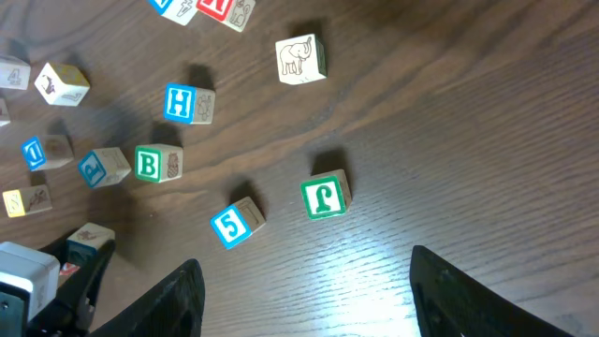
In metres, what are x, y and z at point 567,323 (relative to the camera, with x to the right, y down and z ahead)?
(0.194, 0.112, 0.216)

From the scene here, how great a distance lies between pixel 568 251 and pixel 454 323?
208mm

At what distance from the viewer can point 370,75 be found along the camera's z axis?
23.5cm

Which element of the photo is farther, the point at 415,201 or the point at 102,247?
the point at 102,247

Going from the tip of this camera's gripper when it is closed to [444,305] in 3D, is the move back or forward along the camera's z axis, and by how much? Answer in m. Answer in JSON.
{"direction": "back", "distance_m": 0.021}

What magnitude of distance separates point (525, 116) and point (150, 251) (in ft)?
1.19

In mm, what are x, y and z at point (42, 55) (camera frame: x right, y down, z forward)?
(-287, -126, 340)

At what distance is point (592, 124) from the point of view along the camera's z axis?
19.6 centimetres

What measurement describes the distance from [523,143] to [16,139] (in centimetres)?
53.1

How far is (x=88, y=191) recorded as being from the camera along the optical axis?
346 mm

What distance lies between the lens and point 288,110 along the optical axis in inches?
10.21

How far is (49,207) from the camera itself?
0.36m

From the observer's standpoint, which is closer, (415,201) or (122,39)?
(415,201)

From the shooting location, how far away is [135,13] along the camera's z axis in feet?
0.97

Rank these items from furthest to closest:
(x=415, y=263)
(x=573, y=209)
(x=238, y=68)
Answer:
(x=238, y=68)
(x=573, y=209)
(x=415, y=263)

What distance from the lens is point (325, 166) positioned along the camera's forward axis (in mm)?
256

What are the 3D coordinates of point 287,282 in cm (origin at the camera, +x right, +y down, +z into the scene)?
(-0.8, 10.7, 28.1)

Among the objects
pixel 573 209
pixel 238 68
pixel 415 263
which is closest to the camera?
pixel 415 263

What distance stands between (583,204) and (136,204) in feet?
1.27

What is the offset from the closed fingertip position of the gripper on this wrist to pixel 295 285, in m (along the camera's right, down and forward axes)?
(-0.001, 0.075, 0.185)

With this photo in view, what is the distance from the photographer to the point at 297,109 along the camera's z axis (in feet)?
0.84

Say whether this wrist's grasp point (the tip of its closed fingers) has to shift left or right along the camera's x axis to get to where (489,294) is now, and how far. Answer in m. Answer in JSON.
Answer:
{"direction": "right", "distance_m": 0.041}

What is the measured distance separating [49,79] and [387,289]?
1.241 feet

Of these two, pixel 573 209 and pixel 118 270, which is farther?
pixel 118 270

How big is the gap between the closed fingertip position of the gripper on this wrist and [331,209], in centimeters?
13.5

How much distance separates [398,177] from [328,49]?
0.12 meters

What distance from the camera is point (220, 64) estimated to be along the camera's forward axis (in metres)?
0.27
